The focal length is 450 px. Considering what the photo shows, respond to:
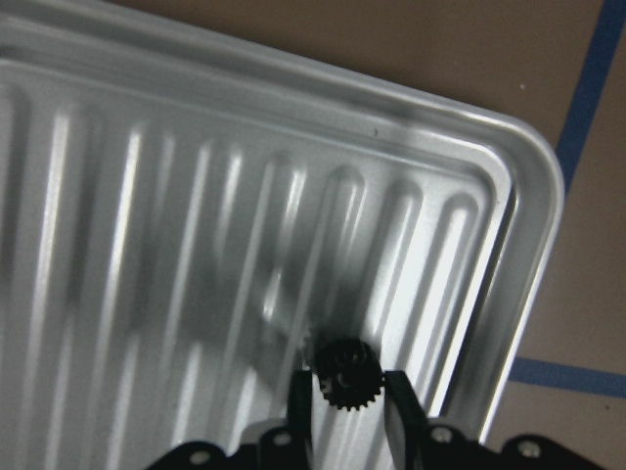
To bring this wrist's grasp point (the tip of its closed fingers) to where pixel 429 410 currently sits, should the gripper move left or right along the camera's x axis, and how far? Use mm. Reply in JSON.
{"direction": "right", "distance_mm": 32}

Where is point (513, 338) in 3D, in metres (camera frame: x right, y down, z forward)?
(0.070, 0.036, 0.161)

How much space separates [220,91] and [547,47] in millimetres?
106

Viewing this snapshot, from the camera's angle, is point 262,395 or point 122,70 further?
point 262,395

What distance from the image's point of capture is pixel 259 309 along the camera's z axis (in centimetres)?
15.3

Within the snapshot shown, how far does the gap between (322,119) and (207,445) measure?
0.316 feet

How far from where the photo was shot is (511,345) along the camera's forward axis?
0.529ft

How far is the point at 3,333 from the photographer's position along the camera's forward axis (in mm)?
142

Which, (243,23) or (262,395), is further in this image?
(262,395)

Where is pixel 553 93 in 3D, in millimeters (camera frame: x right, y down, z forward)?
(80, -47, 152)

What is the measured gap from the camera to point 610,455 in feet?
0.626

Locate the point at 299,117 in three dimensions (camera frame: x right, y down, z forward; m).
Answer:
(-0.005, -0.036, 0.140)

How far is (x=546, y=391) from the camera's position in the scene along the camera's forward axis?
7.03 inches

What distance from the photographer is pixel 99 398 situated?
0.151 metres

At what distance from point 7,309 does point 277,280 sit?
8.4 centimetres

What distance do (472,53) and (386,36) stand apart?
0.095 feet

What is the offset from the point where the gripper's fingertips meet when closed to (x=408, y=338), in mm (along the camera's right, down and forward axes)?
(22, -21, 3)

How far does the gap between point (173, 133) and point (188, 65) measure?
0.066ft

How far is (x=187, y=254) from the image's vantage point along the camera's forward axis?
14.5 cm

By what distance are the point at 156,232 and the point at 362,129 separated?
72 millimetres

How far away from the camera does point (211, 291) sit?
0.488 ft

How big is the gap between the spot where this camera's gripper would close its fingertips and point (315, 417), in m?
0.015

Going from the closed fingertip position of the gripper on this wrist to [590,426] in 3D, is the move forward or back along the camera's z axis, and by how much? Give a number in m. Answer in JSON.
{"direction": "forward", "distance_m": 0.026}

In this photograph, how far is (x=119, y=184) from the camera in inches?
5.41
